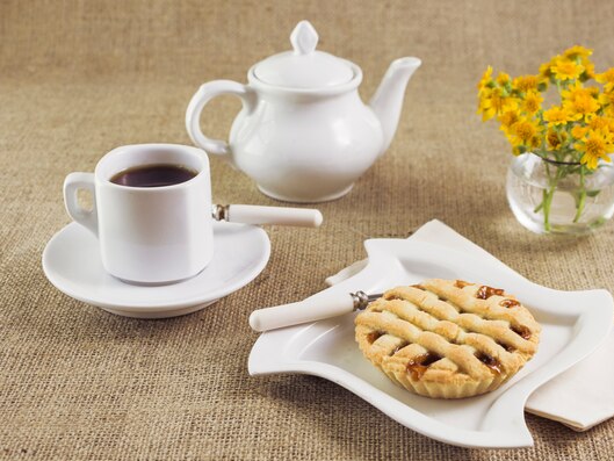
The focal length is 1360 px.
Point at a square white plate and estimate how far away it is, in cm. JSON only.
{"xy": [430, 413], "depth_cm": 76.0}
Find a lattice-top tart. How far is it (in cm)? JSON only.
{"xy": [448, 337], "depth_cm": 78.4}
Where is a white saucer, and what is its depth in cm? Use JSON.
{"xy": [154, 301], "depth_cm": 82.7}
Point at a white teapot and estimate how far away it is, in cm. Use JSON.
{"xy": [305, 121], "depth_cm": 100.1}
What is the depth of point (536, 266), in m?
0.951
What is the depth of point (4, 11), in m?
1.357
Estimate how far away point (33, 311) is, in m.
0.866
